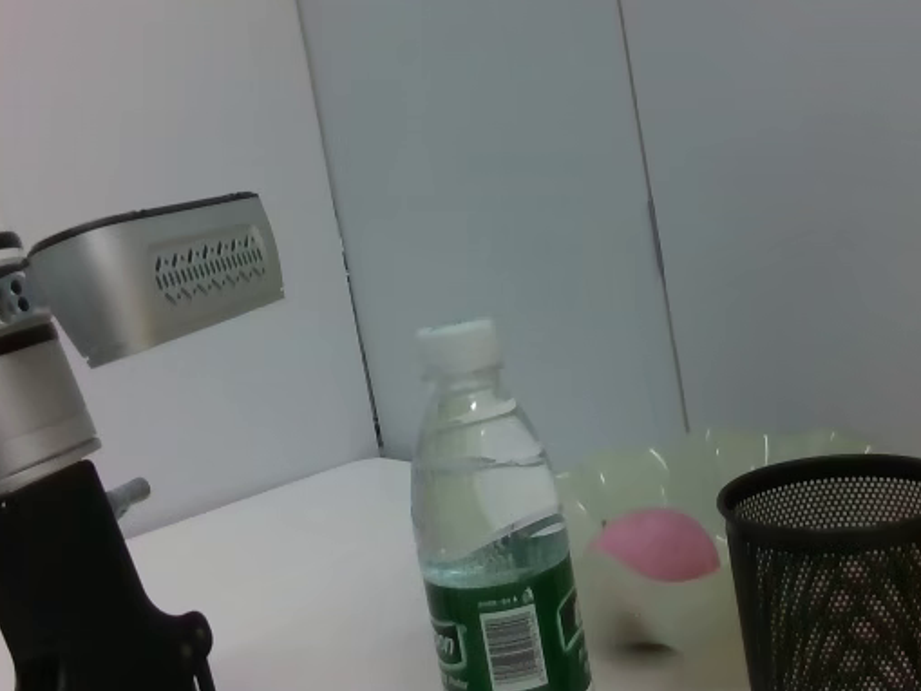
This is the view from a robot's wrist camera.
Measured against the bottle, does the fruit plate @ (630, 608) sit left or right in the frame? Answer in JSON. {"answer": "right"}
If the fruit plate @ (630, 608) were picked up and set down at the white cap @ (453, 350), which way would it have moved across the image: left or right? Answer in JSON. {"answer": "left"}
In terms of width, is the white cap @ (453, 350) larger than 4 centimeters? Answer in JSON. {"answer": false}
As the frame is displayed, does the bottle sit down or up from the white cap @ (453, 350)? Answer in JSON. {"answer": "down"}
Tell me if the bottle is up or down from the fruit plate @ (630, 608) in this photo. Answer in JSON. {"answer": "up"}
